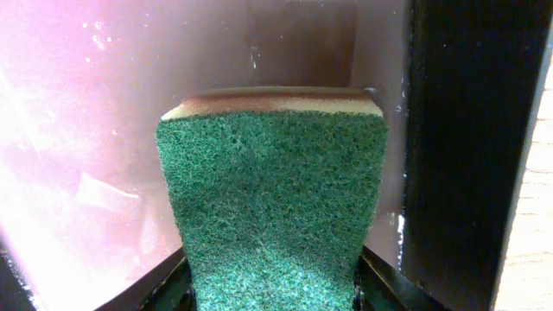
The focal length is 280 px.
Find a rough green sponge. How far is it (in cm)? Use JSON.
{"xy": [271, 172], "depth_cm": 6.7}
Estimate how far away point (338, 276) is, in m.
0.078
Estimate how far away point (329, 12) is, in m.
0.081
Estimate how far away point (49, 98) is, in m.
0.097
